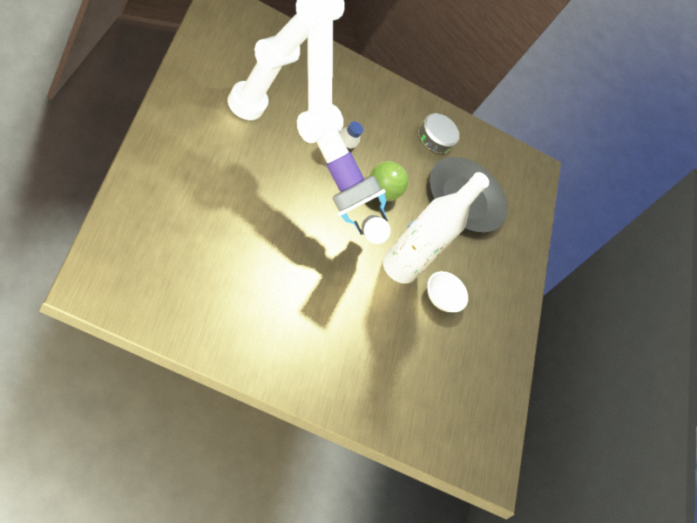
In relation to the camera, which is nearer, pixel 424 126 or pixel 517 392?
pixel 517 392

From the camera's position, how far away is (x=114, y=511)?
2.345 meters

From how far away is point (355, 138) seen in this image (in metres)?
2.154

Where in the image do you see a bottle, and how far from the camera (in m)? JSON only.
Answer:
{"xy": [375, 228], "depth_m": 1.963}

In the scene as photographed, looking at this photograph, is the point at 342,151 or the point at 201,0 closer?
the point at 342,151

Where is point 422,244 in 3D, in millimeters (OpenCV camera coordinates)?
(134, -31, 2027)

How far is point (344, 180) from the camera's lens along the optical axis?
78.75 inches

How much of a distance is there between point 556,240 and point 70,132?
4.859 ft

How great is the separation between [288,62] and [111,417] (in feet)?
2.996

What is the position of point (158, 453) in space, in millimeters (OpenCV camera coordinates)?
(-421, 425, 2455)

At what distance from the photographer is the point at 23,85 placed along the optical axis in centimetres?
280.2

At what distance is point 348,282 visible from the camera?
206.7 cm

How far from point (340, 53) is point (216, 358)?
2.705 ft

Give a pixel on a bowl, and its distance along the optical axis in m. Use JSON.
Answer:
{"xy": [447, 292], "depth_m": 2.159}

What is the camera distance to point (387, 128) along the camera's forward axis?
7.627ft

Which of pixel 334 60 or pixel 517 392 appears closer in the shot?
pixel 517 392

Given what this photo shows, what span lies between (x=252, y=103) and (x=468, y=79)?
1.194 m

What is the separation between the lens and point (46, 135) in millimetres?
2756

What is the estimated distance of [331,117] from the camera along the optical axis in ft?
6.541
